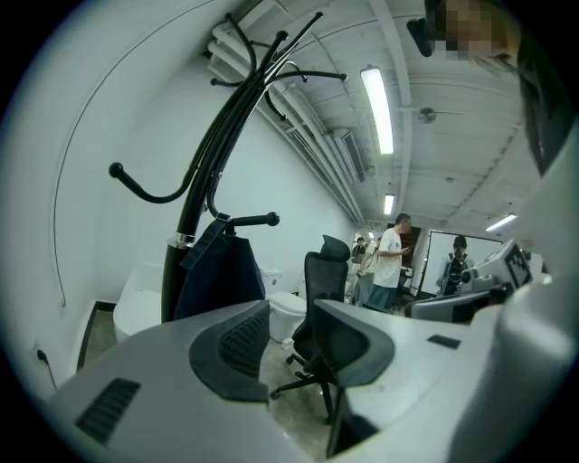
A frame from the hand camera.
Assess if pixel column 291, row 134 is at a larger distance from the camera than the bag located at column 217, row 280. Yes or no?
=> yes
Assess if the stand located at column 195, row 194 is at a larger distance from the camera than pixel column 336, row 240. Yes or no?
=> no
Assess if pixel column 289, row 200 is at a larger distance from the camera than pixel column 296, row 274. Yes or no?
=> no
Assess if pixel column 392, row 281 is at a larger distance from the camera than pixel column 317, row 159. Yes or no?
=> no
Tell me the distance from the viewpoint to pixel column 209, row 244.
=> 0.16 meters
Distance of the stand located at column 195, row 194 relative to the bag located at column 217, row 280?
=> 0.14 meters
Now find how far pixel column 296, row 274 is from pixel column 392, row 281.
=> 1.59 meters
